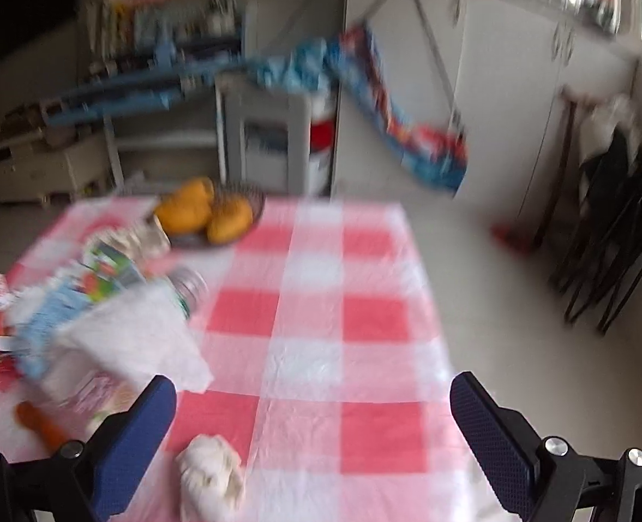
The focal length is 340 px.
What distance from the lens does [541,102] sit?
960 millimetres

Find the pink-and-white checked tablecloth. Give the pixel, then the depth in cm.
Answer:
(329, 355), 25.0 cm

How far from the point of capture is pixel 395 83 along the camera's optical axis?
101.6cm

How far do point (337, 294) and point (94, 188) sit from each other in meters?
1.646

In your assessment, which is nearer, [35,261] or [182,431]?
[182,431]

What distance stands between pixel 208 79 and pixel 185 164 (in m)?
0.635

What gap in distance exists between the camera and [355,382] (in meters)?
0.231

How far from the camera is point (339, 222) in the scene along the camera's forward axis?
407 millimetres

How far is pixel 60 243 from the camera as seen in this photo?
34.6 centimetres

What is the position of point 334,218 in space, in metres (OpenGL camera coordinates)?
(0.016, 0.053, -0.415)

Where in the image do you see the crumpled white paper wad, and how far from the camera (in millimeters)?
[210,481], 150 millimeters

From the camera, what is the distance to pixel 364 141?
1.164m

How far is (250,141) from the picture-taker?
1202 millimetres

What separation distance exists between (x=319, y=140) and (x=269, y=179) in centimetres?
24.9

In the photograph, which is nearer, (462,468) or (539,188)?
(462,468)

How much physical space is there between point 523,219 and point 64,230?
5.004ft

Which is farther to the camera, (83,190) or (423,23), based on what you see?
(83,190)

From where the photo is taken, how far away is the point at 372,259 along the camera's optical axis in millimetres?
351

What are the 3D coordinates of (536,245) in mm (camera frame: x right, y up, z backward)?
(913, 81, -1214)
